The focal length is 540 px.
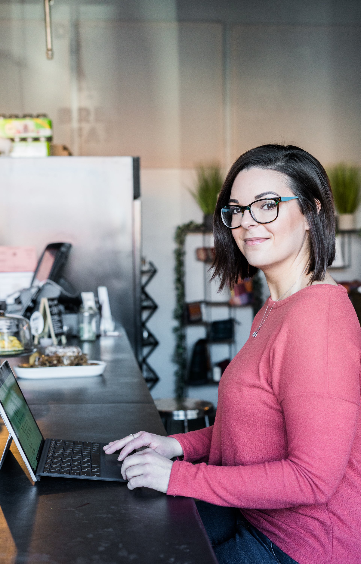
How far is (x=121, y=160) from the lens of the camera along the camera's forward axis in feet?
11.2

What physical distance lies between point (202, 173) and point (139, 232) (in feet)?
5.83

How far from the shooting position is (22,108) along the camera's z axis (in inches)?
189

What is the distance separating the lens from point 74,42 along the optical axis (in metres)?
4.84

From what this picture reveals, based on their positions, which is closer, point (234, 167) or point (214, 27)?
point (234, 167)

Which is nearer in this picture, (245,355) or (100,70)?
(245,355)

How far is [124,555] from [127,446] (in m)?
0.35

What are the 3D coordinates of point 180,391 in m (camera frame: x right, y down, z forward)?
(0.00, 1.03, 5.07)

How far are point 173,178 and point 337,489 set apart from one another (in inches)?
171

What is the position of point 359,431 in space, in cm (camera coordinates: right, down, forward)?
(34, 28, 102)

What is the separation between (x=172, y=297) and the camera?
512 centimetres

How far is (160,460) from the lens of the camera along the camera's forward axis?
0.97 m

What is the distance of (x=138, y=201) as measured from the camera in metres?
3.45

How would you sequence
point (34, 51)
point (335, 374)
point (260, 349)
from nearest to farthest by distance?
point (335, 374)
point (260, 349)
point (34, 51)

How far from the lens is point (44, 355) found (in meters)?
1.90

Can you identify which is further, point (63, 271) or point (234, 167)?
point (63, 271)

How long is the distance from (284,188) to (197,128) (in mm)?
4139

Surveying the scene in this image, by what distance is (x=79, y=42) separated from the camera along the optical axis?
484cm

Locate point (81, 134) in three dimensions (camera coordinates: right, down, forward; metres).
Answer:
(-0.90, -1.35, 4.90)

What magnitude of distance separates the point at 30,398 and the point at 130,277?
6.45 feet

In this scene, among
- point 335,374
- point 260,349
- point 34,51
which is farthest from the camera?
point 34,51

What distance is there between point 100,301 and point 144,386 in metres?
1.38

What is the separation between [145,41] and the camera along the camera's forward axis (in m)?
4.90
